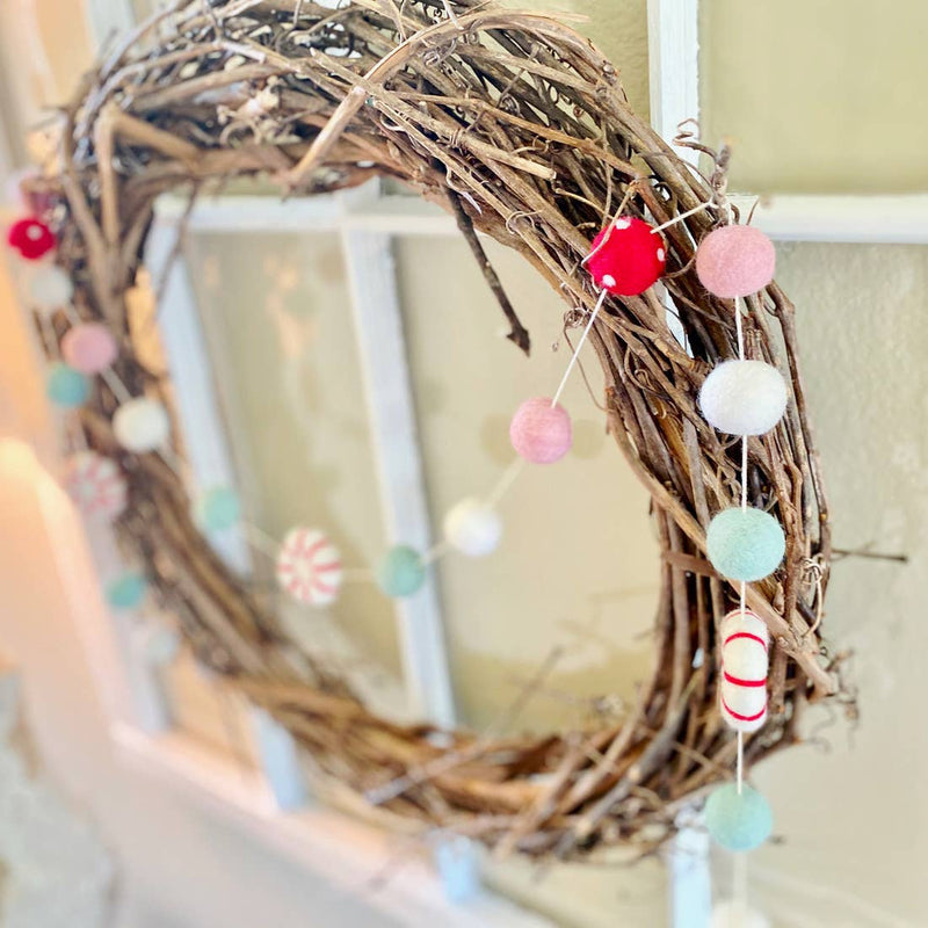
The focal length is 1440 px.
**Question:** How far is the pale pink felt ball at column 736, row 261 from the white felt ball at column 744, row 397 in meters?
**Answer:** Roughly 0.040 metres.

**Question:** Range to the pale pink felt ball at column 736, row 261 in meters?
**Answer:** Roughly 0.427 metres.

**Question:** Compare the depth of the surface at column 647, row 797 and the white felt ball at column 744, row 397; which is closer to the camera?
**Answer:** The white felt ball at column 744, row 397.

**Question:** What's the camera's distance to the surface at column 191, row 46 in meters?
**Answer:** Roughly 0.537 metres.

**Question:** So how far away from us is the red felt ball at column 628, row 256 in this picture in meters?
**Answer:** Roughly 0.432 metres.

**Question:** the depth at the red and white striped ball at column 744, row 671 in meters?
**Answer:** Roughly 0.465 metres.

